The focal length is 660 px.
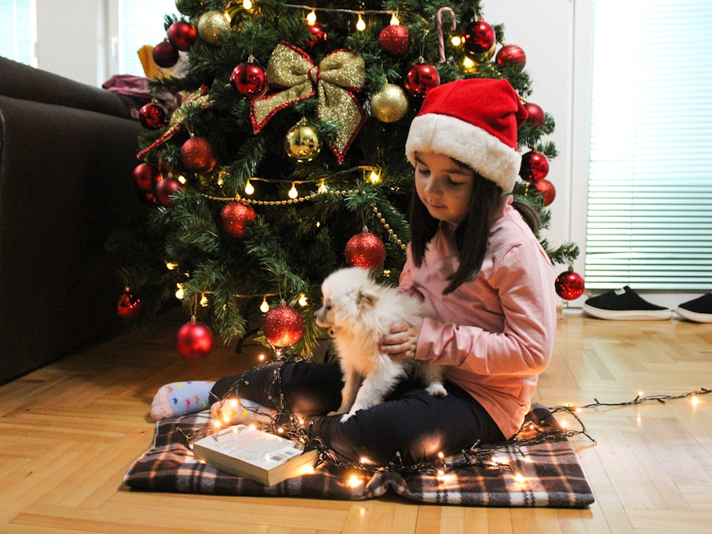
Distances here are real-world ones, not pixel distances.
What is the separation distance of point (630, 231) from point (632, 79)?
2.24 feet

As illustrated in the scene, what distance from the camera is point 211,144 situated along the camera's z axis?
184 cm

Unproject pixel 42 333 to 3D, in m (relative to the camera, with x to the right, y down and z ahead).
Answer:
(-0.96, 0.20, 2.01)

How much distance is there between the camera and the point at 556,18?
2.79 m

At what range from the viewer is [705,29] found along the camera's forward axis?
2928mm

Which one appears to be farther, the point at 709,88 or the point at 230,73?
the point at 709,88

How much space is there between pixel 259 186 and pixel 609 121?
72.2 inches

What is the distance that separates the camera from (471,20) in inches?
78.9

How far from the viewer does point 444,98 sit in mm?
1306

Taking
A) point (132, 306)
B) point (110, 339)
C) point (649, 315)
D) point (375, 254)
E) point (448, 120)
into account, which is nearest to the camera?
point (448, 120)

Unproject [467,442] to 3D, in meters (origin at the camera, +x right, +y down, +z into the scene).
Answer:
(0.23, 0.36, 1.38)

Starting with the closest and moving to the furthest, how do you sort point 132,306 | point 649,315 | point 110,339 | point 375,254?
point 375,254, point 132,306, point 110,339, point 649,315

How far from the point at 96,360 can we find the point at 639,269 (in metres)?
2.37

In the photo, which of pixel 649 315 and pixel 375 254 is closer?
pixel 375 254

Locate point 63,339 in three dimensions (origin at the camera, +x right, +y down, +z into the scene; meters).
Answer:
(-0.94, 0.23, 2.13)

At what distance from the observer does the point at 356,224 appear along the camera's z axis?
6.20 ft

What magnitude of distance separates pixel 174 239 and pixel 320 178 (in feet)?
1.50

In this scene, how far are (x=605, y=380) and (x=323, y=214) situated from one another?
3.29 feet

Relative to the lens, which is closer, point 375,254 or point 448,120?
point 448,120

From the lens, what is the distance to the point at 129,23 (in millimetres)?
3862

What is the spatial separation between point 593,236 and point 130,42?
281cm

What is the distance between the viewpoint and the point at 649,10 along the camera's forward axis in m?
2.93

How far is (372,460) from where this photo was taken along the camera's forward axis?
134 cm
